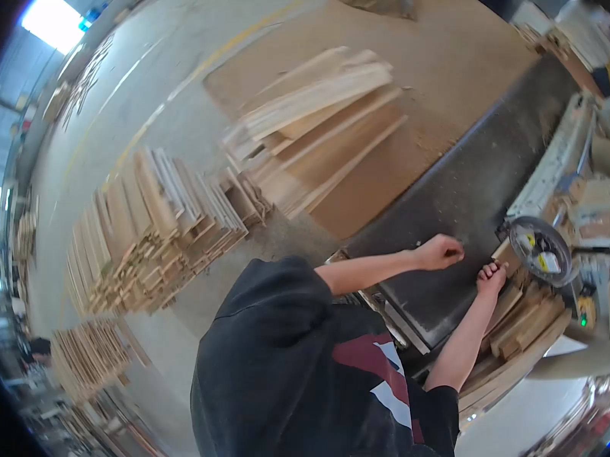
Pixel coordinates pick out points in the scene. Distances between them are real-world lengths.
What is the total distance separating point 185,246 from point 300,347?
95.3cm

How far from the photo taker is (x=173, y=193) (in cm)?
78.4

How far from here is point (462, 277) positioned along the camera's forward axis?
1.759ft

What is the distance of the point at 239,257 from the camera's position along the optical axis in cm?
148.0

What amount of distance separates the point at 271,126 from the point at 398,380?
55.0cm

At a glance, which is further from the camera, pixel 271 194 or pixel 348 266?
pixel 271 194

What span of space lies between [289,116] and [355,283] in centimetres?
39.2

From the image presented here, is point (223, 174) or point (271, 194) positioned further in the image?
point (223, 174)

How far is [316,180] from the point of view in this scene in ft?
1.890

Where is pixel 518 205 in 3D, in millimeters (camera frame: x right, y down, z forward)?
(583, -59, 443)

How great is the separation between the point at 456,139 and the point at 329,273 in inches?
22.14

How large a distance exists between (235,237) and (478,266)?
117.1 centimetres

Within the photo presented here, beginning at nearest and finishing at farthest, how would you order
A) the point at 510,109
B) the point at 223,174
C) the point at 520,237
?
the point at 520,237, the point at 510,109, the point at 223,174

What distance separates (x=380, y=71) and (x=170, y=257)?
3.684ft

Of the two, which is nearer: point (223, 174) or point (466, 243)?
point (466, 243)

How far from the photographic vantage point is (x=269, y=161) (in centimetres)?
58.4

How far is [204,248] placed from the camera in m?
1.107

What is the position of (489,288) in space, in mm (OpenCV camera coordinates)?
(455, 155, 437)

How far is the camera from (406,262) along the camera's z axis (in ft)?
1.570

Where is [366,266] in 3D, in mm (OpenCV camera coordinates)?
(121, 76, 452)

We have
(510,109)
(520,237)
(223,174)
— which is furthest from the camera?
(223,174)

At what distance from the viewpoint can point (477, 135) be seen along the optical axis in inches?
20.65

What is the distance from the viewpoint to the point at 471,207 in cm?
53.3
